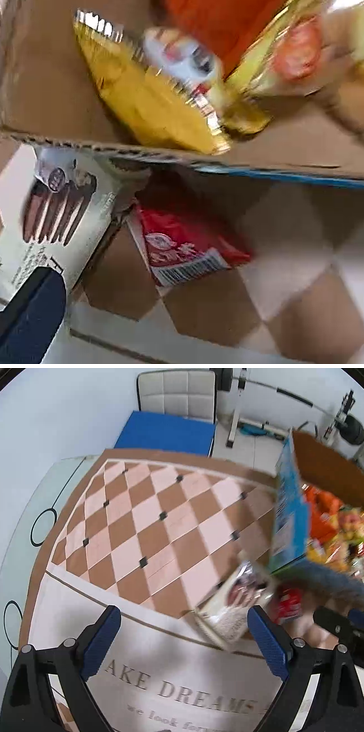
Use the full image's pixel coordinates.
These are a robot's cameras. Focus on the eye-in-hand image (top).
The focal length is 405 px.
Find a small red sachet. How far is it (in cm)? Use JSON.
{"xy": [182, 240], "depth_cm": 19.1}
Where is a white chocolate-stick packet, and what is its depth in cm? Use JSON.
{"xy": [56, 227], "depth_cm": 22.1}
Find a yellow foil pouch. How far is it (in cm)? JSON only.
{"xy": [146, 95], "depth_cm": 16.4}
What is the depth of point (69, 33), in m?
0.161
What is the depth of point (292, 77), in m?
0.164
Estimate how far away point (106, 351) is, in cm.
22.7
